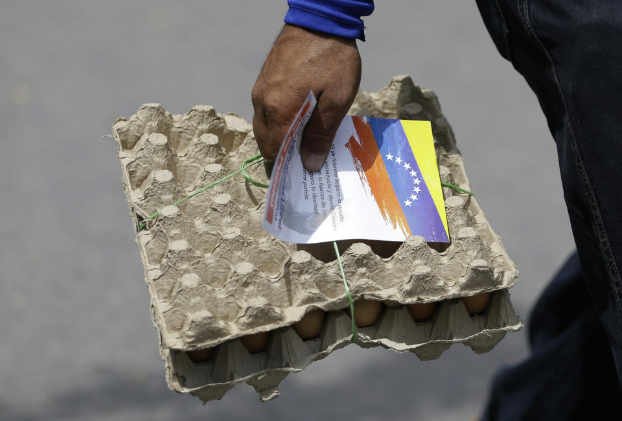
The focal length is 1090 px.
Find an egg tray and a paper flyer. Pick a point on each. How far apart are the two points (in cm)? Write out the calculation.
Egg tray: pixel (284, 277), depth ≈ 83.4 cm
Paper flyer: pixel (359, 184), depth ≈ 90.2 cm
Offset across the image ≈ 9.4 cm
Depth offset = 90.2 - 83.4 = 6.8 cm
Straight-line distance = √(offset across the image² + depth offset²) = √(9.4² + 6.8²) = 11.6 cm
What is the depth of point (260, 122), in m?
0.885
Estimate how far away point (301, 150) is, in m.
0.891
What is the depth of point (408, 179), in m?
0.920
